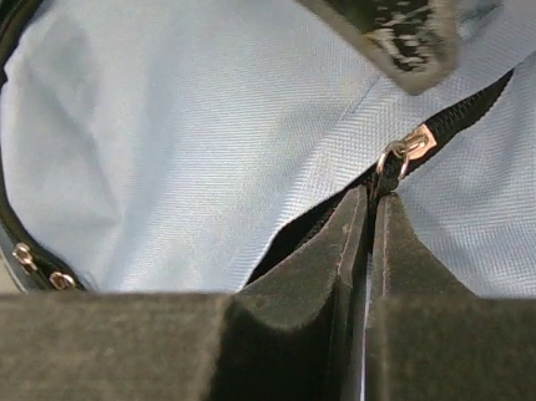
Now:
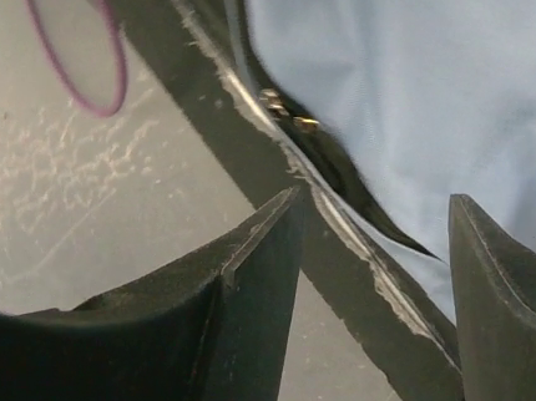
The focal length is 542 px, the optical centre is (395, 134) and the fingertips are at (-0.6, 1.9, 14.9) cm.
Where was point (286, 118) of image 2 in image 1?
[38, 273]
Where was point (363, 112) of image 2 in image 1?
[122, 267]
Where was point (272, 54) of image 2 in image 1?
[25, 208]
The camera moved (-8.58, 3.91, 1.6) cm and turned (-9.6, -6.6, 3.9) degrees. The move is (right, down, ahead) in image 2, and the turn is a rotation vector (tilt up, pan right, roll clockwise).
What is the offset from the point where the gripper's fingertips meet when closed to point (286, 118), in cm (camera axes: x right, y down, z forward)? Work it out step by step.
Match in image 1: (38, 273)
Lens distortion: small
Without the rotation = (38, 273) rotated by (9.6, 6.6, -3.9) degrees = (137, 193)
Shift in x = 137 - 286 = -149 px
Pixels from centre = 137 - 395 = -258 px
Depth = (focal length × move right - pixels from centre × move ahead) / shift = (542 × (-8.58) - (-258) × 1.6) / (-149) = (-4650.36 - (-412.8)) / (-149) = -4237.56 / (-149) = 28.4 cm
Right of the camera = (x - centre x) × depth / focal length = (286 - 395) × 28.4 / 542 = -5.7 cm
Down from the camera = (y - centre y) × depth / focal length = (118 - 134) × 28.4 / 542 = -0.8 cm
Offset = (right, down, depth) - fingertips = (-5.7, -0.8, 28.4) - (-0.6, 1.9, 14.9) = (-5.1, -2.7, 13.5) cm
Would the fingertips close on that exact spot? no
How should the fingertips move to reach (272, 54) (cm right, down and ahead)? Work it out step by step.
Match in image 1: (25, 208)
Lens distortion: small
Without the rotation = (25, 208) rotated by (9.6, 6.6, -3.9) degrees = (116, 136)
Shift in x = 116 - 272 = -156 px
Pixels from centre = 116 - 395 = -279 px
Depth = (focal length × move right - pixels from centre × move ahead) / shift = (542 × (-8.58) - (-279) × 1.6) / (-156) = (-4650.36 - (-446.4)) / (-156) = -4203.96 / (-156) = 26.9 cm
Right of the camera = (x - centre x) × depth / focal length = (272 - 395) × 26.9 / 542 = -6.1 cm
Down from the camera = (y - centre y) × depth / focal length = (54 - 134) × 26.9 / 542 = -4.0 cm
Offset = (right, down, depth) - fingertips = (-6.1, -4.0, 26.9) - (-0.6, 1.9, 14.9) = (-5.5, -5.9, 12.0) cm
Would the fingertips close on that exact spot? no
